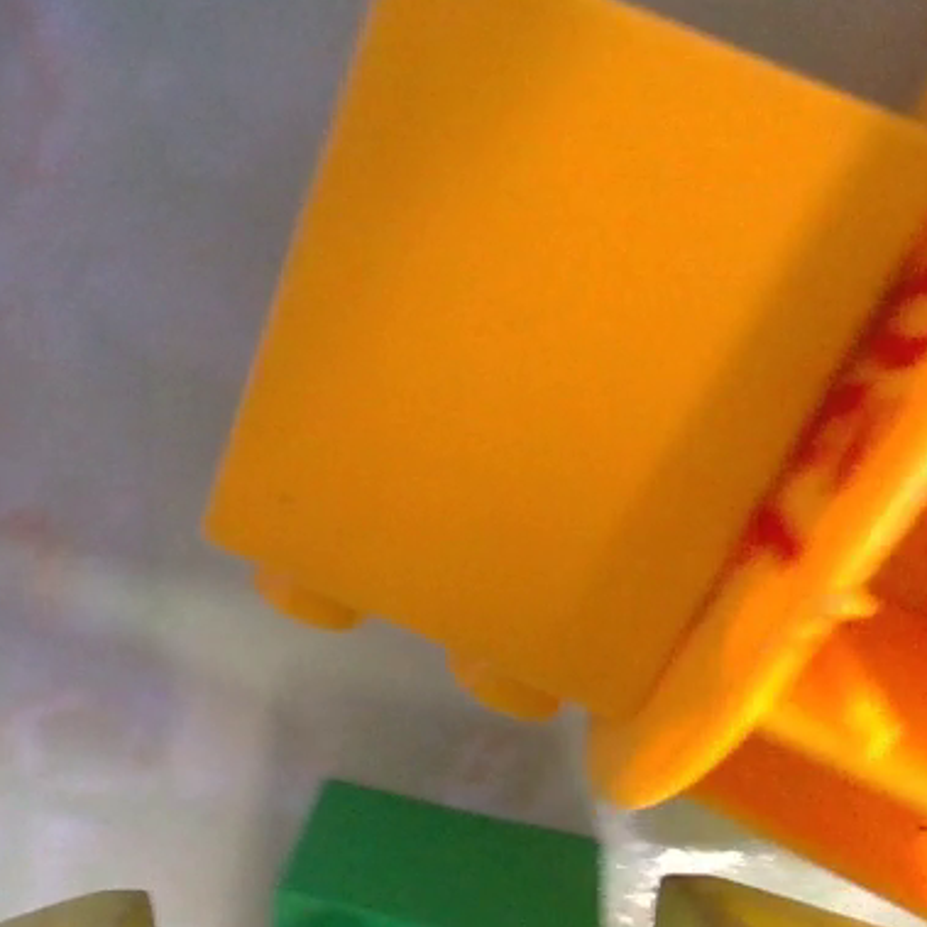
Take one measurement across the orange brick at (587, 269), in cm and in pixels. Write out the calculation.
Real size ~ 3.8 cm
Edge pixels: (435, 640), (686, 32)
Apparent size = sqrt((686 - 435)**2 + (640 - 32)**2) = 658 px
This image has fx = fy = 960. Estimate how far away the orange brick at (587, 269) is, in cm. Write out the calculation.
Distance from the camera = focal length * real size / apparent size = 960 * 3.8 / 658 = 5.5 cm
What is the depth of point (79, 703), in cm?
11.0
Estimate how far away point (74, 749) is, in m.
0.113
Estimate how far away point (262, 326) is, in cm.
9.0
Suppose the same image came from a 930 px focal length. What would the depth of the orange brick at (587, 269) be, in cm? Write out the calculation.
Distance from the camera = focal length * real size / apparent size = 930 * 3.8 / 658 = 5.4 cm
